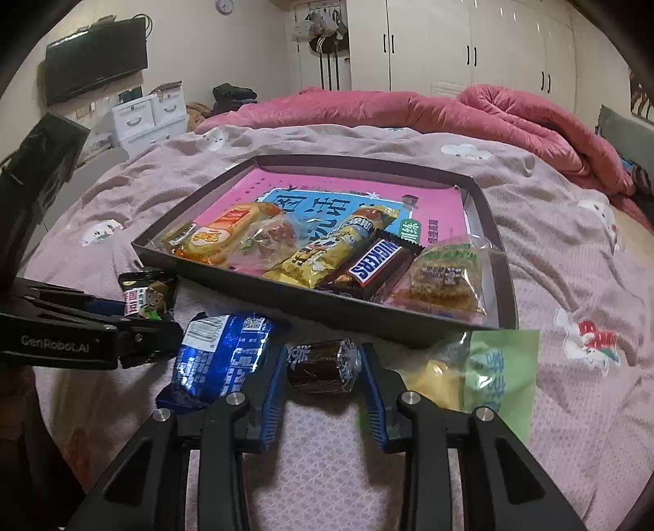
Query: The green-yellow packet at x=487, y=376 is how far from the dark tray at x=311, y=300, in meters?
Result: 0.098 meters
Query: The blue cookie packet at x=223, y=355 — depth, in meters?
Result: 0.119 meters
Query: depth from camera for the small brown wrapped candy at x=323, y=362
Use meters.
Result: 0.109 meters
Query: Distance from camera to the rumpled pink quilt at x=470, y=110 minus distance to the green-yellow packet at x=487, y=376: what is it, in meters?
Result: 0.400 meters
Query: How far does the dark tray at x=311, y=300 lie from the point of view of this shot, in meters?
Result: 0.133 meters
Query: Along the viewing direction, how far away is the black green-pea packet at x=147, y=300, in meters?
Result: 0.139 meters
Query: How much distance lies between the small brown wrapped candy at x=323, y=362 and the blue cookie packet at x=223, y=355, point to point, in meters?
Result: 0.053 meters
